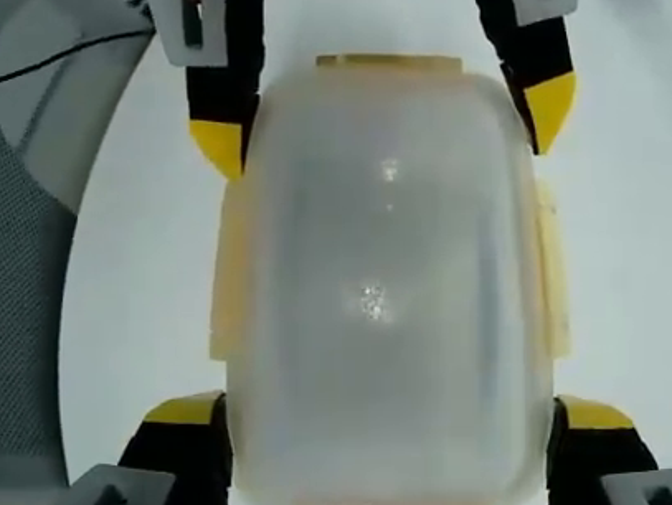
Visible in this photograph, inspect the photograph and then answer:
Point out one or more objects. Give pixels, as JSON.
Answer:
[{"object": "container", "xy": [385, 291]}]

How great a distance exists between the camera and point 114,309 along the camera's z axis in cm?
19.3

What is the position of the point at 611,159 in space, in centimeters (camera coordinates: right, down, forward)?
(18.9, -6.5, 18.1)

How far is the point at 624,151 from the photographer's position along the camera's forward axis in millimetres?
182

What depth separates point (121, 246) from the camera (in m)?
0.204

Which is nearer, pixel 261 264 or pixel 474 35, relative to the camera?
pixel 261 264

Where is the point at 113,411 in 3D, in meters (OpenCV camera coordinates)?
(-0.148, 0.102, 0.176)

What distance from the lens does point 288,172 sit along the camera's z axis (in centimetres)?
13.3

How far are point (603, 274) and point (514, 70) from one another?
0.146 m

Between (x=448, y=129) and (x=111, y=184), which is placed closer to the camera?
(x=448, y=129)

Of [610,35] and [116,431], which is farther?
[610,35]

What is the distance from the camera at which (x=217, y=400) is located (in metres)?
0.099

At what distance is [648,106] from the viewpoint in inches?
7.47

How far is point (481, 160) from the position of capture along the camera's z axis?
4.83 inches

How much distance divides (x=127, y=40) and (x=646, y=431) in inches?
20.87

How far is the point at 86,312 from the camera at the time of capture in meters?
0.196

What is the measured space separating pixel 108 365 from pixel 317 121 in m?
0.196

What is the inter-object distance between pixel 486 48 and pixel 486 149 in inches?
6.08
